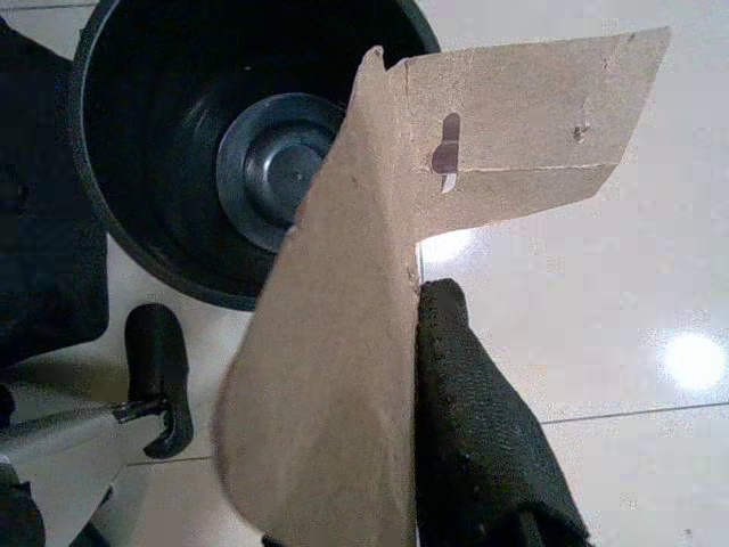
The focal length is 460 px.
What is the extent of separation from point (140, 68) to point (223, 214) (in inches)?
8.55

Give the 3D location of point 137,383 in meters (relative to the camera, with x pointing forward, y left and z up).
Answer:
(0.529, 0.263, -0.133)

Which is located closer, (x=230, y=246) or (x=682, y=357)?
(x=230, y=246)

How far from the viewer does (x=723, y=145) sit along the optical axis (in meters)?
0.589

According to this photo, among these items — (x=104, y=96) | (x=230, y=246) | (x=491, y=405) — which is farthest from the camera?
(x=230, y=246)

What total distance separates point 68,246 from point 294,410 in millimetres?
503

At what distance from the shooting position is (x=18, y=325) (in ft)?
1.344

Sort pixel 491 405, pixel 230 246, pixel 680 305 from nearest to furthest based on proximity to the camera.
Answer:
1. pixel 491 405
2. pixel 230 246
3. pixel 680 305

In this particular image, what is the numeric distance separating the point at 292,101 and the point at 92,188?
295 mm

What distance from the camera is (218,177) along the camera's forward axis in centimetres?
53.4

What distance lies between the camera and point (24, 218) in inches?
16.21

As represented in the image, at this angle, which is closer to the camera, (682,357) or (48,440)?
(48,440)

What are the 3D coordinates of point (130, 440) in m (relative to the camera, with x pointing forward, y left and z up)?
(0.442, 0.226, -0.167)

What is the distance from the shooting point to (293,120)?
1.810ft

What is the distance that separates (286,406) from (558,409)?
0.642m

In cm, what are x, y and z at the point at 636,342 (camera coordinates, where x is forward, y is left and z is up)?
(61.5, -36.4, -10.0)

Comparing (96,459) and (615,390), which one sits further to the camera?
(615,390)

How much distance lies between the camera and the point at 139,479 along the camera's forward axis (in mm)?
581

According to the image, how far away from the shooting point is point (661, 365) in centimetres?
61.7

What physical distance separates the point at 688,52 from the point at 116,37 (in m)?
0.627

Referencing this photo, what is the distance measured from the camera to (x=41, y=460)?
0.310 metres

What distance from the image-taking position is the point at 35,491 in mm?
294

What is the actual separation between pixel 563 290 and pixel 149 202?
50.1cm
